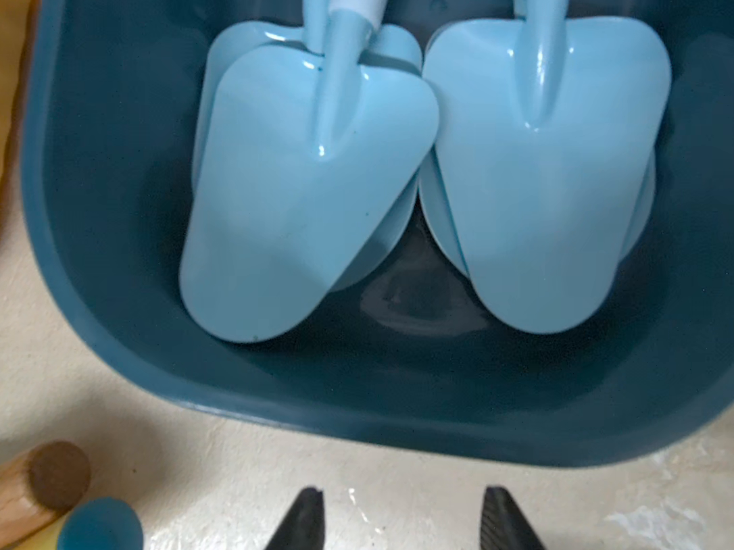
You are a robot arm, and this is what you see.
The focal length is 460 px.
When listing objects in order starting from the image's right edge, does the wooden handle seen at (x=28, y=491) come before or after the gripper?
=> After.
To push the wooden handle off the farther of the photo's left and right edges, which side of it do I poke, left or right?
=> Left.
